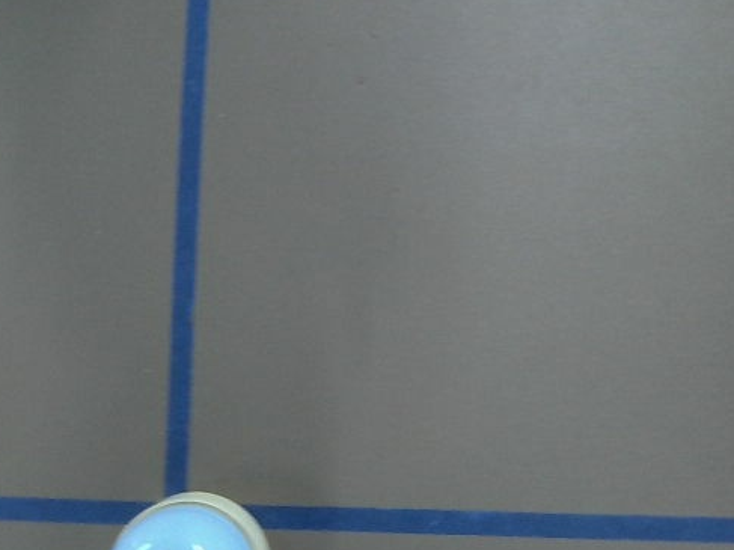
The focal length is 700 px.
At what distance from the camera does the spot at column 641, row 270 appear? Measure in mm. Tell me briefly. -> 297 mm, roughly.
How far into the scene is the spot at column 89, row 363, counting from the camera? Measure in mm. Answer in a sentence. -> I'd estimate 298 mm.
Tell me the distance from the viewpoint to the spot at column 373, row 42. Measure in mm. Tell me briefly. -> Close to 312 mm.
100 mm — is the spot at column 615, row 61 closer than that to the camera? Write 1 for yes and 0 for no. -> 0
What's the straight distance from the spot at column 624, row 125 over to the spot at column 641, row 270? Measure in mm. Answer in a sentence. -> It comes to 63 mm.
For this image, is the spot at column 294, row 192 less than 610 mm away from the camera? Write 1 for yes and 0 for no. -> 1
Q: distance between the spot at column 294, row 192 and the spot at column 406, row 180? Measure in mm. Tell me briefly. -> Roughly 49 mm.
